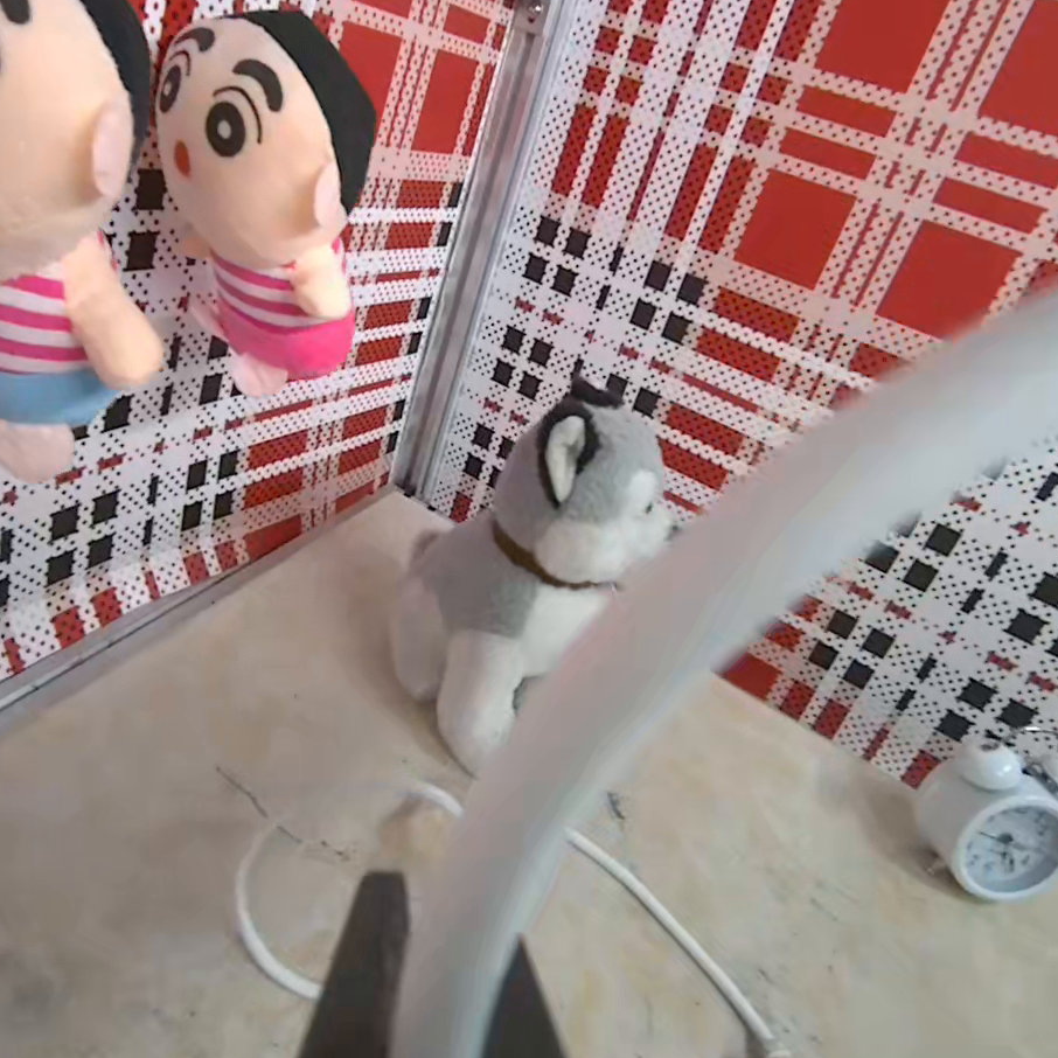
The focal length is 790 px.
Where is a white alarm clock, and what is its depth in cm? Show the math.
Position in the image: (995, 828)
Endpoints: (957, 749), (1056, 881)
Span in the image = sqrt((1056 - 957)^2 + (881 - 749)^2) = 165 px
Real span ≈ 10.7 cm
Depth = focal length * real span / span in the image = 790 * 10.7 / 165 = 51.2 cm
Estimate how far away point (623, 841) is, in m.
0.50
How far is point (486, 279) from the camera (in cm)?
76.2
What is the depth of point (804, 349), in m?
0.65
